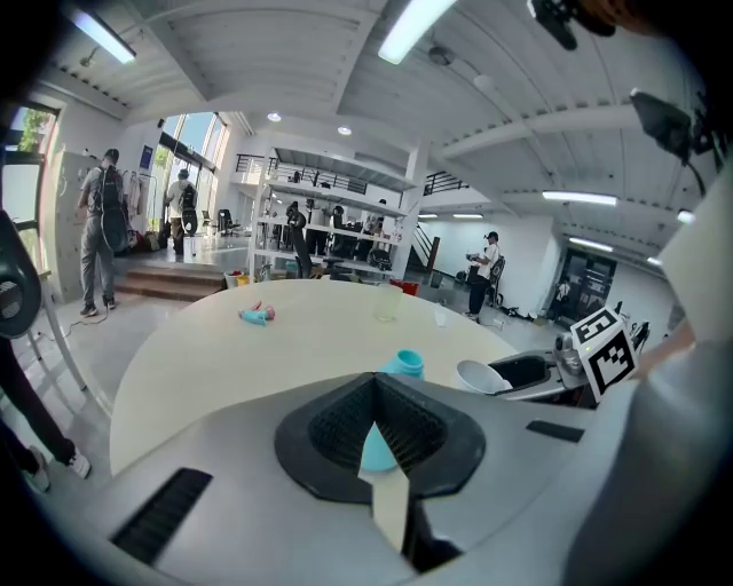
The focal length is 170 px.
Estimate the real-world distance between the spot at pixel (464,271) and the teal bottle-shaped container at (403,364).
A. 6.0 metres B. 10.7 metres
A. 6.0 metres

From the camera, how far is the spot at pixel (422,325)?
A. 0.3 metres B. 0.2 metres C. 0.9 metres D. 0.5 metres
D. 0.5 metres

Tell me the distance from the camera to the spot at pixel (464,271).
A. 5.3 metres B. 3.1 metres C. 1.8 metres D. 1.0 metres
A. 5.3 metres

Which has more distance from the camera: the spot at pixel (444,220) or the teal bottle-shaped container at (403,364)?
A. the spot at pixel (444,220) B. the teal bottle-shaped container at (403,364)
A. the spot at pixel (444,220)

Tell me whether the spot at pixel (316,354) is closer to the camera than the spot at pixel (410,174).
A. Yes B. No
A. Yes

